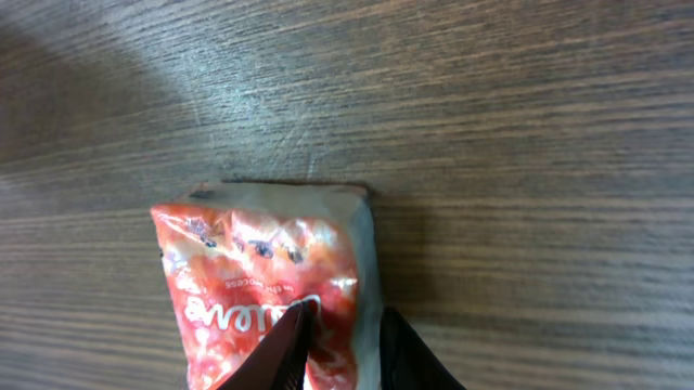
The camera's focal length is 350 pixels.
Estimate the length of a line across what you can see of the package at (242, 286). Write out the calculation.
Physical size ≈ 6.1 cm
Edges: (168, 286), (378, 286)
Apparent size = 378 − 168 = 210 px
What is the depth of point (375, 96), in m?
0.089
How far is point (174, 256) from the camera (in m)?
0.100
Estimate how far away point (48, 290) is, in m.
0.167
